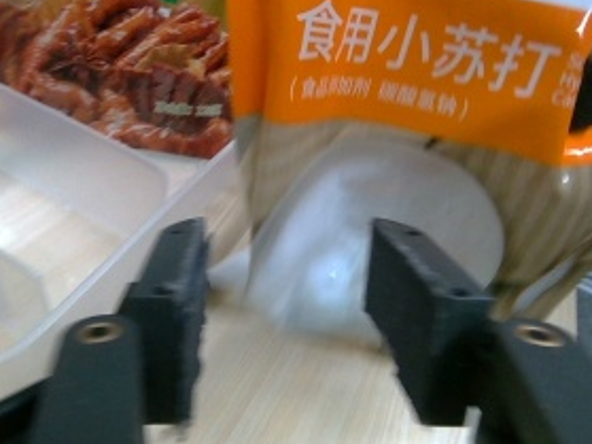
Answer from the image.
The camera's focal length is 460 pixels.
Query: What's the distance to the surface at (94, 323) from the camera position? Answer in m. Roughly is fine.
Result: 0.07
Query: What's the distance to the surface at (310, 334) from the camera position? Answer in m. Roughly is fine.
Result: 0.24
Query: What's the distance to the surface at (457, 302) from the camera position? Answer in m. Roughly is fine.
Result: 0.08
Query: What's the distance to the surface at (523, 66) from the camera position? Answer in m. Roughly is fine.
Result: 0.13
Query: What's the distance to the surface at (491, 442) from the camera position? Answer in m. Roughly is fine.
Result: 0.07
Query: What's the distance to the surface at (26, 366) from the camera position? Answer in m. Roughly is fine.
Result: 0.16
